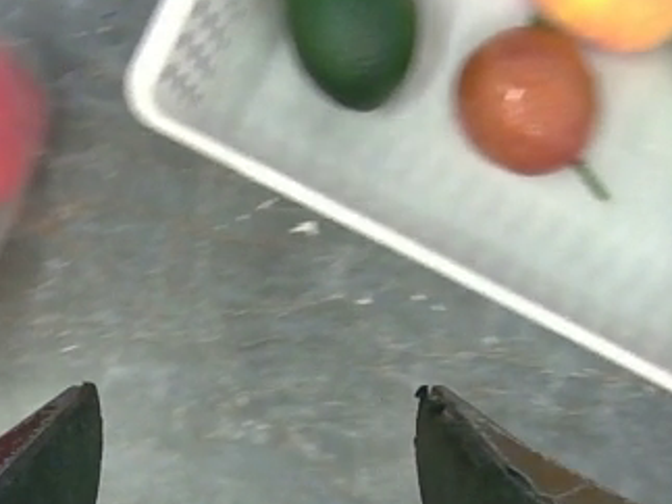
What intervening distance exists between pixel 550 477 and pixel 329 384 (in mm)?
305

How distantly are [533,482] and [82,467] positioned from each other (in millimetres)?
73

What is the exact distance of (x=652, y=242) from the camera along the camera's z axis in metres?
0.403

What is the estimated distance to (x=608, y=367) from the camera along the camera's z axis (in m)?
0.402

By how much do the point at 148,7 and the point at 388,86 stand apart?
0.438 feet

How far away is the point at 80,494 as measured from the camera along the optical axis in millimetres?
128

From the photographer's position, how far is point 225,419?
0.400 meters

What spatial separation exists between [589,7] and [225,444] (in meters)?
0.259

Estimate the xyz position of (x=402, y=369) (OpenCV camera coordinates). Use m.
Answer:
(0.032, 0.058, 0.402)

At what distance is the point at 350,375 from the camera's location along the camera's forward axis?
0.401 meters

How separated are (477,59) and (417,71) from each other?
4.9 cm

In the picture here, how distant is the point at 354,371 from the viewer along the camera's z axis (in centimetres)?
40.2

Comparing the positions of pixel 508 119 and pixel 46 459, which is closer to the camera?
pixel 46 459

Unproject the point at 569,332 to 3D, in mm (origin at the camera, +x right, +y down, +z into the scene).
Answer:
(89, 31, 320)

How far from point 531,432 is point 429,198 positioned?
0.124m

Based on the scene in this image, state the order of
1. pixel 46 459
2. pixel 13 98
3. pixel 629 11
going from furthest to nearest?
pixel 13 98 > pixel 629 11 > pixel 46 459

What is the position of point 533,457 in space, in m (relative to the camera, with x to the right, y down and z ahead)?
(0.026, 0.027, 0.107)

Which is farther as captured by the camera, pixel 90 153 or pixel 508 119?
pixel 90 153

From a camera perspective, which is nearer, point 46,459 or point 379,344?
point 46,459

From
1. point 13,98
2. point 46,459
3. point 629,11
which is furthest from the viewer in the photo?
point 13,98

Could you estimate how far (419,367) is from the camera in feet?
1.319

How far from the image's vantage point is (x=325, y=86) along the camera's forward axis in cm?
37.0

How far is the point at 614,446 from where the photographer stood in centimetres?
40.1
